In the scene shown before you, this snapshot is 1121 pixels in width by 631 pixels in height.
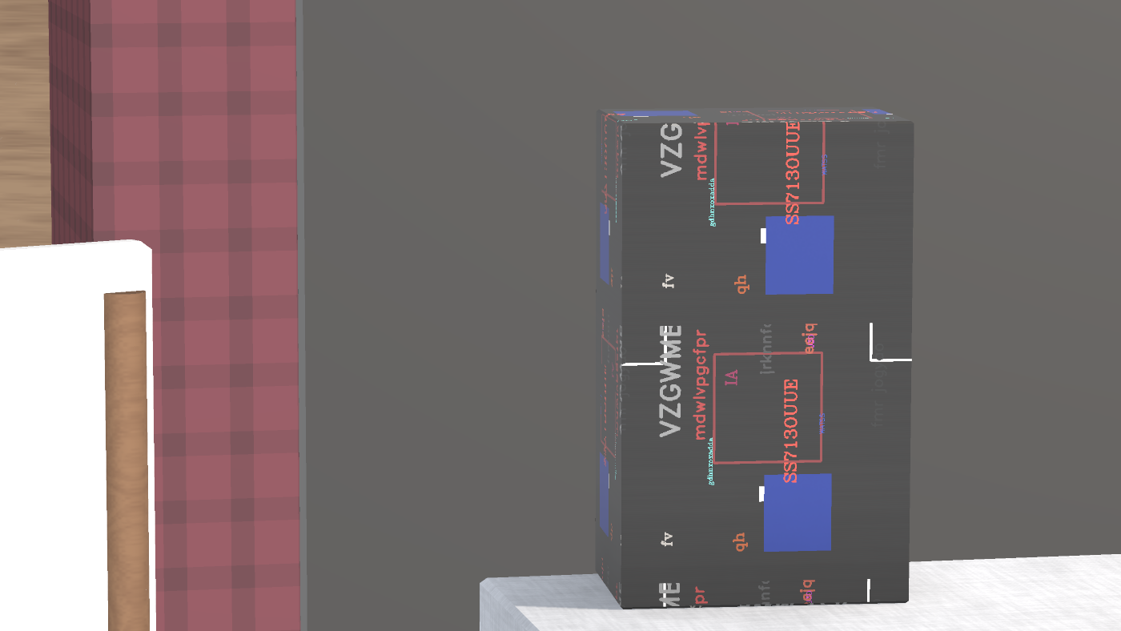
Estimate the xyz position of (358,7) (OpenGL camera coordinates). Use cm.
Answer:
(-8.2, 12.4, -163.6)

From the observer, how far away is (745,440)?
127.3cm

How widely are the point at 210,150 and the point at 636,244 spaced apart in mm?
2170

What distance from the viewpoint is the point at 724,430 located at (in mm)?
1271

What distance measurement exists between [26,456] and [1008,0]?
946mm

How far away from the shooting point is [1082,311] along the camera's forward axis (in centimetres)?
171.4

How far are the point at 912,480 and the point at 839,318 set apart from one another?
17.57 inches

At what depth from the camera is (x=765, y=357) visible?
127.0 centimetres

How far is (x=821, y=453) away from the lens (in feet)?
4.186

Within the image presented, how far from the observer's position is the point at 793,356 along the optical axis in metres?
1.271

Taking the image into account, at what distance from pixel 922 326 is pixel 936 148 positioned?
75 mm

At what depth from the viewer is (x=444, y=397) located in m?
1.663

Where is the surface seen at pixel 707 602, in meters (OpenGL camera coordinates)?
(0.046, -0.091, -1.277)

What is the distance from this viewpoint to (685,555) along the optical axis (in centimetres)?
127.5

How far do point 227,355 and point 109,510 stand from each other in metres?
0.941

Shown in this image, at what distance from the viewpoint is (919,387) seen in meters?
1.704

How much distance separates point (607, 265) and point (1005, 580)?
0.552 feet

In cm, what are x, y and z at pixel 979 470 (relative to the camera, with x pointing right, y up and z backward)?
(17.7, -6.6, -171.3)
